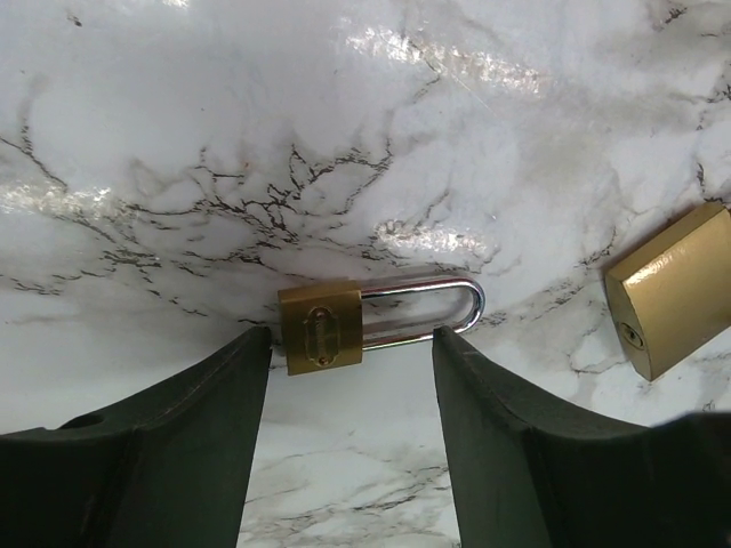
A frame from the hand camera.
Can you tell if the point at <701, 416> is more than 0.07 meters away from the camera? Yes or no? -> no
What's the spatial distance between the point at <189, 208> and the point at <114, 426>? -> 0.073 meters
Is the point at <388, 283> more remote from the camera than the point at <114, 426>? Yes or no? -> yes
what's the real distance the point at <430, 387> to the point at <294, 284> -> 0.076 meters
Checking: how far is the point at <189, 208> from my camera right now? -> 0.128 meters
